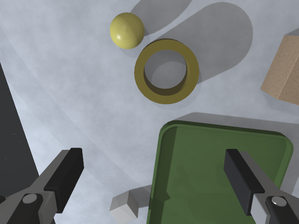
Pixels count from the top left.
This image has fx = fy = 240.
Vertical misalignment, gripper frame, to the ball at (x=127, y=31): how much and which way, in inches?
Up: 2in
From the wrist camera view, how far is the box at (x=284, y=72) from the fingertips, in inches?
About 14in
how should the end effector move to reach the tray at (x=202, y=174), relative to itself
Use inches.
Right: 4in, then down: 9in, then forward: 13in
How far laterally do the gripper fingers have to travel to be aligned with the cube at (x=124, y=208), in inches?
Left: 2in
